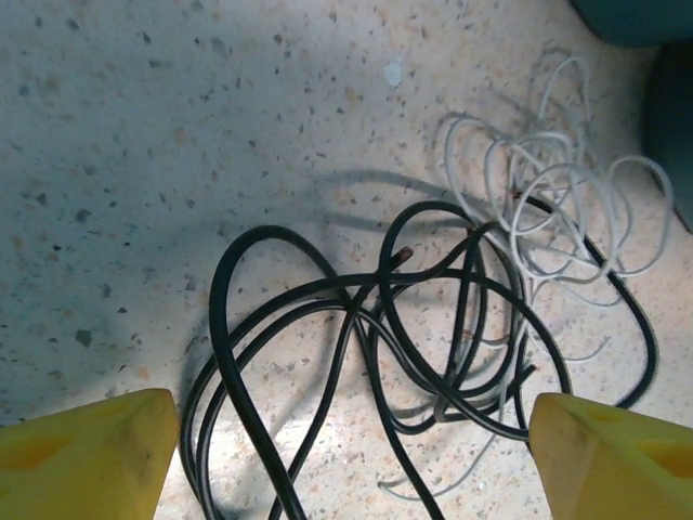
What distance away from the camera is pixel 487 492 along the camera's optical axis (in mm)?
189

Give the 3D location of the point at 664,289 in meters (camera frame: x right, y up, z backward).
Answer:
(0.199, -0.019, -0.261)

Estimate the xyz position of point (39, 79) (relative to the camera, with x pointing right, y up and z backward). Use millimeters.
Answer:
(-66, 38, -89)

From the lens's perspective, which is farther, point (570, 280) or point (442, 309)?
point (570, 280)

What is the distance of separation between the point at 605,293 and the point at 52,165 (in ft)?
0.81

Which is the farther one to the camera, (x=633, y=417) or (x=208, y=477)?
(x=208, y=477)

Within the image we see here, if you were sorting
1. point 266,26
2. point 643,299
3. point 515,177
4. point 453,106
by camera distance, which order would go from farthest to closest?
point 643,299, point 515,177, point 453,106, point 266,26

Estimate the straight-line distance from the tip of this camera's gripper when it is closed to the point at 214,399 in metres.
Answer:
0.04

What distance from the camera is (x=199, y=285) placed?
11.2 cm

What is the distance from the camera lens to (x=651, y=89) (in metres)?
0.22

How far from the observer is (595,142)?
0.662 feet

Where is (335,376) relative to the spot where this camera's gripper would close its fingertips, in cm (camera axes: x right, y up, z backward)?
(-0.5, -0.2, -3.9)

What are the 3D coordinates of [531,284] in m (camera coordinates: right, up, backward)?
(0.083, -0.011, -0.188)

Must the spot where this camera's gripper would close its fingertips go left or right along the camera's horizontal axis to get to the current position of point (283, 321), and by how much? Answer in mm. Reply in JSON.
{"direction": "left", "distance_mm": 19}

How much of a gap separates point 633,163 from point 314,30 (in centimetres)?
19.4

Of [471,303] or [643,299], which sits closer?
[471,303]

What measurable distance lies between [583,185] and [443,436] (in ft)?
0.44

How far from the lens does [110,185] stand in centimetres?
9.8

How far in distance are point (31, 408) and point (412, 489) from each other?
13.1 cm

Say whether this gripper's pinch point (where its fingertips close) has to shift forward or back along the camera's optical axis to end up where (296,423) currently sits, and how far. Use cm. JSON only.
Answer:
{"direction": "forward", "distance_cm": 3.9}

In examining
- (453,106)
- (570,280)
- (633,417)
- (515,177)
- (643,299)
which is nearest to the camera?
(633,417)

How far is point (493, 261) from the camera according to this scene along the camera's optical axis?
0.17 metres

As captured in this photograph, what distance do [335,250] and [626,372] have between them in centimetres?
21.6

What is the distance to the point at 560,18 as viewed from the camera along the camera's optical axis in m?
0.18

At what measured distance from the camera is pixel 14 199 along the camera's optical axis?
3.52 inches

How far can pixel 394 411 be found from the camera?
0.505 feet

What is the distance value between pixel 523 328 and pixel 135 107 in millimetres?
166
